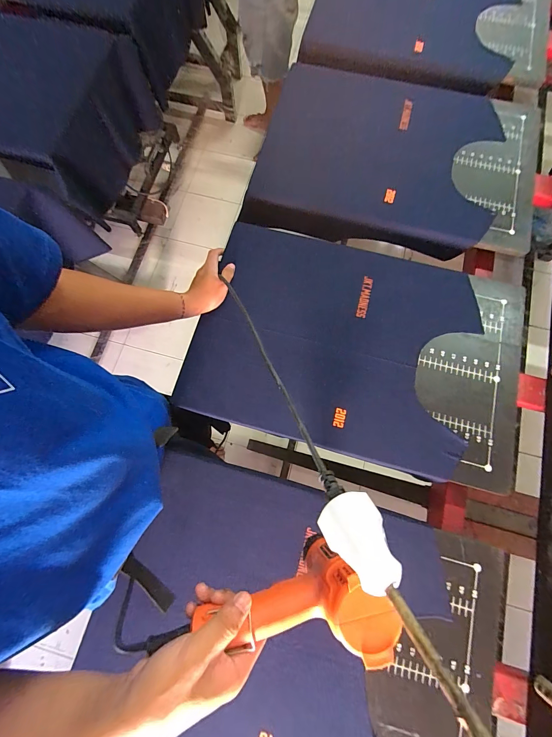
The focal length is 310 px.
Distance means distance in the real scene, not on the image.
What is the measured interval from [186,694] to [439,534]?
0.43m

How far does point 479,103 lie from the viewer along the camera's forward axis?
72.8 centimetres

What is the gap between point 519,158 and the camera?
2.286 feet

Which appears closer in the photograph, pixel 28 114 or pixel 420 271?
pixel 420 271

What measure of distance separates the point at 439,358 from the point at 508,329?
0.491 ft

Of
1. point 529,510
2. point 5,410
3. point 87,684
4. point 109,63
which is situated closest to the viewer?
point 5,410

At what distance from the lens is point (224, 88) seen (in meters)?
1.92

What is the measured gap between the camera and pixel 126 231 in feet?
5.59

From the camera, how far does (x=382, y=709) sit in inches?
17.20

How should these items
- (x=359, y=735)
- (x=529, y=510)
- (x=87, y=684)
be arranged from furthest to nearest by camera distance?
1. (x=529, y=510)
2. (x=359, y=735)
3. (x=87, y=684)

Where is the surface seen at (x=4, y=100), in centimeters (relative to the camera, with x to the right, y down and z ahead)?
(-87.9, -86.7, 98.7)

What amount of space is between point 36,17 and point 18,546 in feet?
4.76

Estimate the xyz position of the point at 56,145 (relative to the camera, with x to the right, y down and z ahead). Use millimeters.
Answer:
(-782, -793, 1086)

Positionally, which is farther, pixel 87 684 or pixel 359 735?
pixel 359 735

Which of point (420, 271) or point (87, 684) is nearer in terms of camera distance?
point (87, 684)

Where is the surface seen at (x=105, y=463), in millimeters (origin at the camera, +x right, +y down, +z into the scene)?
(-168, 93, 301)

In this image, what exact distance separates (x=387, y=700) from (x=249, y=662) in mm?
336

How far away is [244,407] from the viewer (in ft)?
1.80

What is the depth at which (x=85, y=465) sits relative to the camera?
0.28 metres

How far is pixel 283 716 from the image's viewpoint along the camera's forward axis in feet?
1.46

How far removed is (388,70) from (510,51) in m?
0.30

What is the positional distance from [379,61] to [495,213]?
53.5 centimetres

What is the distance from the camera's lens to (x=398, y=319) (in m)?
0.59
